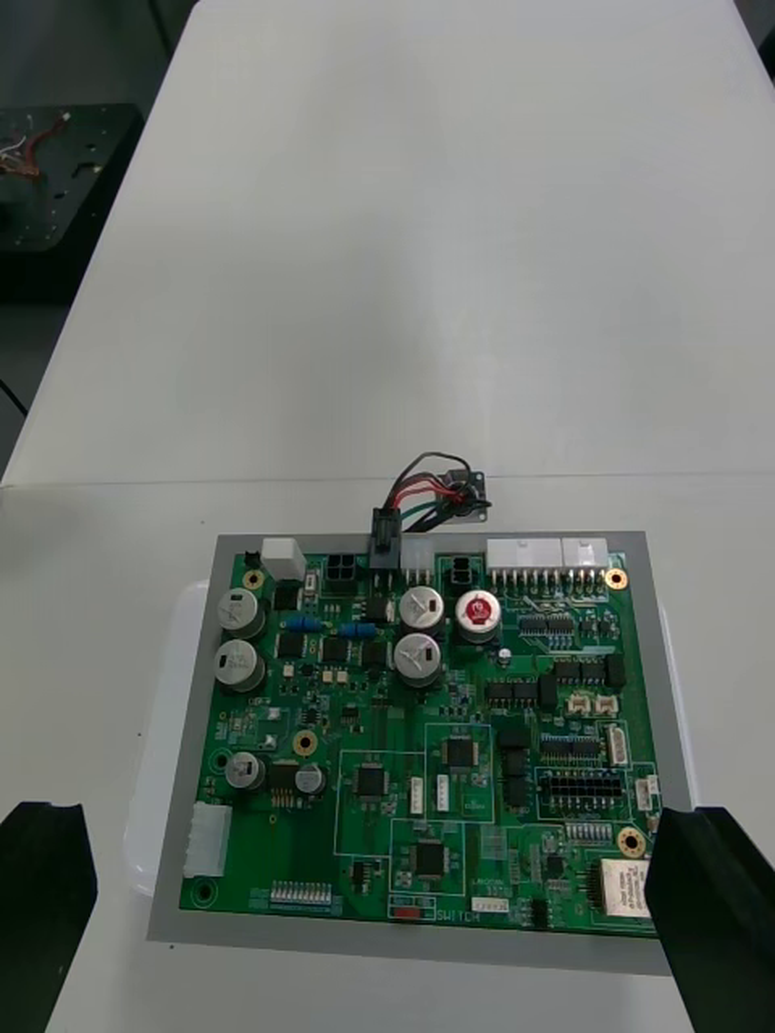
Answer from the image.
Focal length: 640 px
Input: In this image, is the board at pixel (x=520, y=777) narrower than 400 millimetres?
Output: yes
